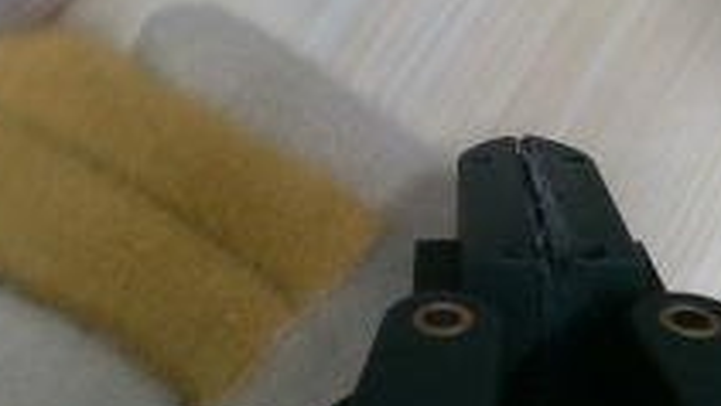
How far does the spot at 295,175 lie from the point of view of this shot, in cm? 11.8 cm.
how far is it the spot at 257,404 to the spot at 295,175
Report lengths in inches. About 1.3 in, straight-line.
